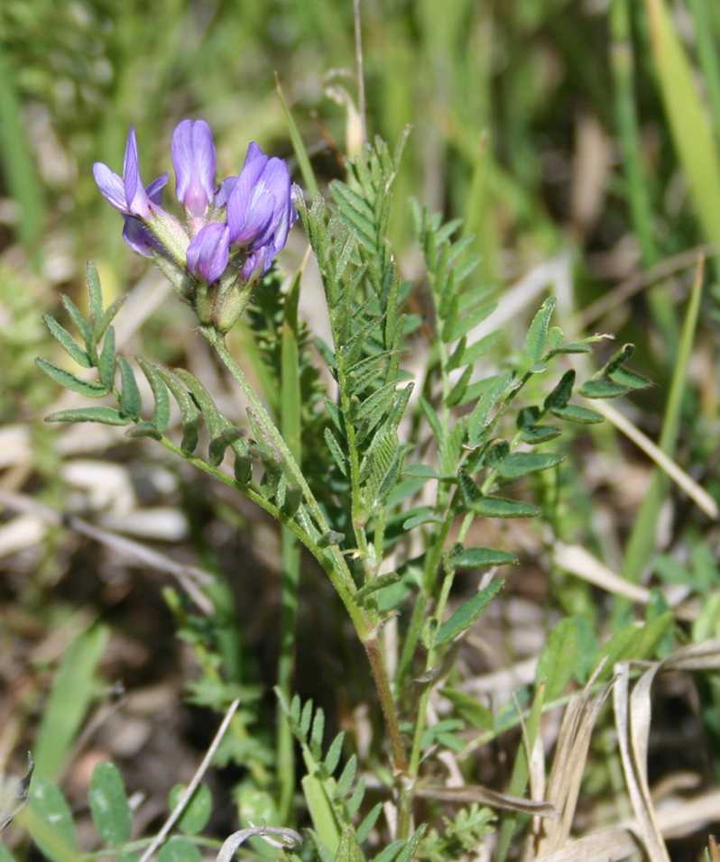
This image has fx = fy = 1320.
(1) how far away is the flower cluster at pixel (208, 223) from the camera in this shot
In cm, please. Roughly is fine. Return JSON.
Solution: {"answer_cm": 15}
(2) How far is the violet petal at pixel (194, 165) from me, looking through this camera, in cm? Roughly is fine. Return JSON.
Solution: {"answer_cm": 15}
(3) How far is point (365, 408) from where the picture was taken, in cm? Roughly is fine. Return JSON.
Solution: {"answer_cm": 14}
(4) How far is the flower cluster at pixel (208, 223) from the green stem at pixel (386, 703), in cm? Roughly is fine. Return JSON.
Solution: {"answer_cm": 6}
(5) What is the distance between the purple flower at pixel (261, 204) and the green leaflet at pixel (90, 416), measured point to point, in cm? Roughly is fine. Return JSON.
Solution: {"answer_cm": 3}
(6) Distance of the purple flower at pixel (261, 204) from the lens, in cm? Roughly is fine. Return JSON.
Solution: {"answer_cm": 14}
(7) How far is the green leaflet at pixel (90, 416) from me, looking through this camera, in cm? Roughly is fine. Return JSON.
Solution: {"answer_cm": 14}
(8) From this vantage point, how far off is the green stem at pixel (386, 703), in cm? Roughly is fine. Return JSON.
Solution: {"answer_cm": 15}
